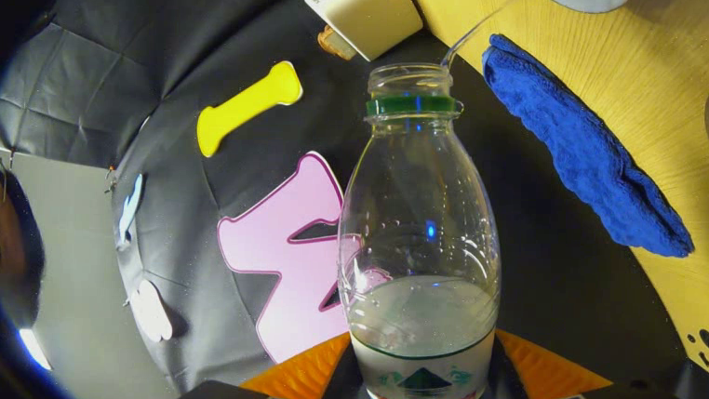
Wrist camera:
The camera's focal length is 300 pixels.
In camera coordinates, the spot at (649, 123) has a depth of 117 millimetres.
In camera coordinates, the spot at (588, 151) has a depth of 219 millimetres.
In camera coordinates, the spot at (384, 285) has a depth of 89 millimetres.
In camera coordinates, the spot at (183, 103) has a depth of 802 millimetres.
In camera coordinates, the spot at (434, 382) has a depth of 86 millimetres.
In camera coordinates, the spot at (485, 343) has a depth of 89 millimetres.
